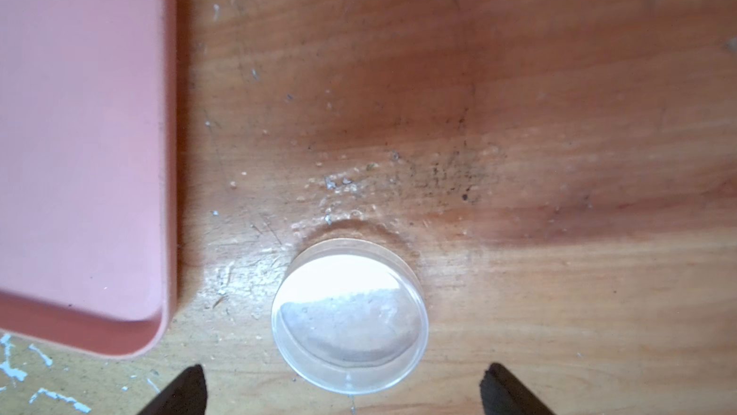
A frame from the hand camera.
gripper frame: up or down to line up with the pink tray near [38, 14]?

up

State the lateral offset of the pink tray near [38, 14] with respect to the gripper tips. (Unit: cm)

left: 10.9 centimetres

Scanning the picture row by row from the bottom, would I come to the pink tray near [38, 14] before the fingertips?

no

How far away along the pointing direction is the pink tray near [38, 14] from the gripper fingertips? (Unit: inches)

2.5 inches

